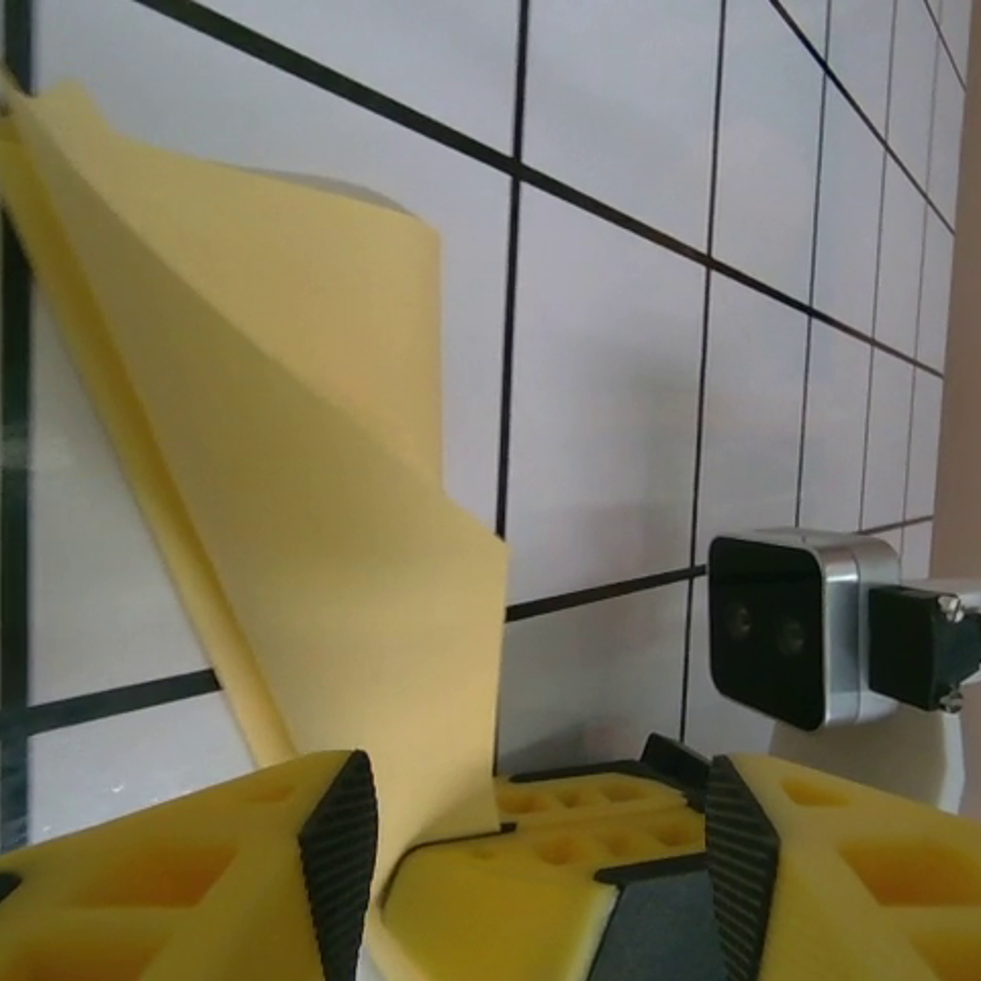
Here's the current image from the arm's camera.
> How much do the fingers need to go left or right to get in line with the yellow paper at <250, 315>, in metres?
0.046 m left, roughly.
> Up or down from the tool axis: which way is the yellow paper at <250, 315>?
Go up.
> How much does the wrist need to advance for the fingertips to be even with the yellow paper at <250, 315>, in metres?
Around 0.057 m to go.
